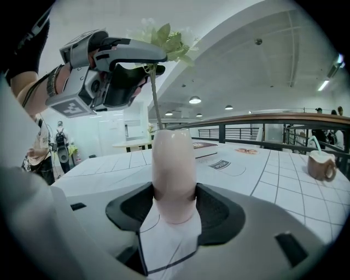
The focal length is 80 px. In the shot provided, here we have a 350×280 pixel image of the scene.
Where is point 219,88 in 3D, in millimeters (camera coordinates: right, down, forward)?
(2256, -2653, 3471)

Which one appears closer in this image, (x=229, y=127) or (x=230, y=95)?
(x=230, y=95)

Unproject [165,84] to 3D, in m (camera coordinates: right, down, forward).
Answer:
(-0.244, -1.444, 1.874)

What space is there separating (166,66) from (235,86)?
3.683 metres

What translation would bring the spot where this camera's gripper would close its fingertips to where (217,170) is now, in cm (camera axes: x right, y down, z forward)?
(13.8, 3.7, 12.5)

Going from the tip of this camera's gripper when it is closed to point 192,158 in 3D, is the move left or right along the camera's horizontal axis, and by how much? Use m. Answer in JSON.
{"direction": "right", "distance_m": 0.028}

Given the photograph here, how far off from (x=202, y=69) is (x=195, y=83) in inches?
34.57

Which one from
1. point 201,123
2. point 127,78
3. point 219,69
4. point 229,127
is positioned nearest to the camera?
point 127,78

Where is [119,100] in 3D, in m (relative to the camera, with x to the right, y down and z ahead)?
(-0.093, -0.067, 0.115)

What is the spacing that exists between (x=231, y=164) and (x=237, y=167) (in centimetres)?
3.2

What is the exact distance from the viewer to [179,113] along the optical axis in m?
5.676

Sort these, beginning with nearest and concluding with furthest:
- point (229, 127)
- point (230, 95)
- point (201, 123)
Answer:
point (201, 123), point (230, 95), point (229, 127)

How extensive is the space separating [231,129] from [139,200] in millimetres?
6707

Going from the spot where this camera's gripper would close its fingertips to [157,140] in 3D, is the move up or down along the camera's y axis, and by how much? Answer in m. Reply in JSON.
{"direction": "up", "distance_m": 0.053}

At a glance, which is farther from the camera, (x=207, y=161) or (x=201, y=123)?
(x=201, y=123)

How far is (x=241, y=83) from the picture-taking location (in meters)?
2.810

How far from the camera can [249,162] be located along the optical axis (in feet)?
0.780

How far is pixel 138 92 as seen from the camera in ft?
0.443

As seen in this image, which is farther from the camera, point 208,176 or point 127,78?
point 208,176

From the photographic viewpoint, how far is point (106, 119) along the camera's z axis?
2.687 meters

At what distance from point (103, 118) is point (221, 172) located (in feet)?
12.890

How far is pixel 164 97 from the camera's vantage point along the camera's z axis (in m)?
4.426

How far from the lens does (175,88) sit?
143.56 inches

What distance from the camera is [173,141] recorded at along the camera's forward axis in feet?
0.271

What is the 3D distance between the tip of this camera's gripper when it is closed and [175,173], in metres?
0.033

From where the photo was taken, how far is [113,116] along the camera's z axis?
2796mm

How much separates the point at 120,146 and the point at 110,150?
8.398ft
